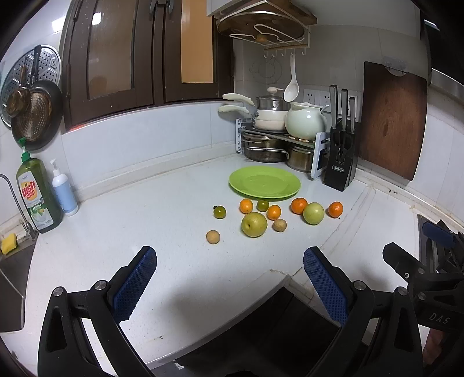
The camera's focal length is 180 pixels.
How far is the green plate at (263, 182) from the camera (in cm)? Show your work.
Actual size ≈ 21.8 cm
Opposite edges: (229, 179), (300, 184)
Size in pixels = √((300 - 229)² + (184 - 179)²) = 71 px
Depth = focal length × actual size / size in pixels = 180 × 21.8 / 71 = 55.3 cm
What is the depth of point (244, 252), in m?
0.31
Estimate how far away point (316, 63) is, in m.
0.53
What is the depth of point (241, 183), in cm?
53.7
